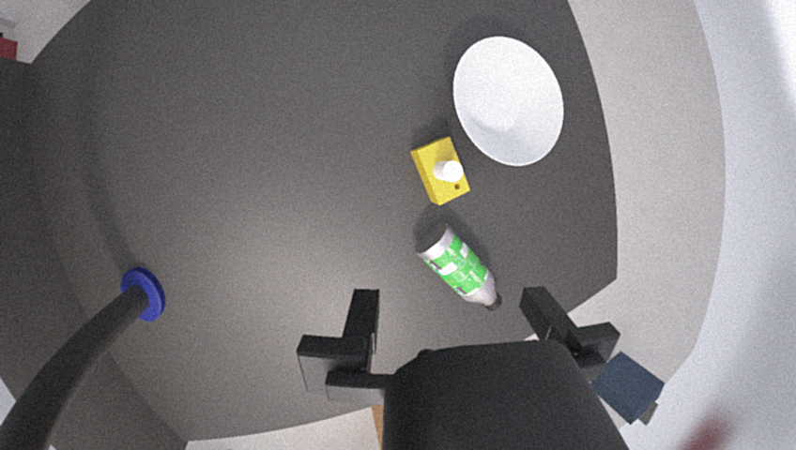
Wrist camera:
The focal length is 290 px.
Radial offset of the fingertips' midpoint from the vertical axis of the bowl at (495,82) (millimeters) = 229
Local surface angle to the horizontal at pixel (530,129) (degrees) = 52
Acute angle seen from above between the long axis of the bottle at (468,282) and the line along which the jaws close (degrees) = 45
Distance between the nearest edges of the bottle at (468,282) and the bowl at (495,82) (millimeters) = 104
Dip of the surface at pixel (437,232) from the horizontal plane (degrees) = 90
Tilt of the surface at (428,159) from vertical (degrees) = 90
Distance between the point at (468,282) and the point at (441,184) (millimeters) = 138
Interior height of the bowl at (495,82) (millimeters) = 58
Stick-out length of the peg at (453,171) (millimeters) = 37
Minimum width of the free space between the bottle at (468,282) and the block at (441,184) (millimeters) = 27
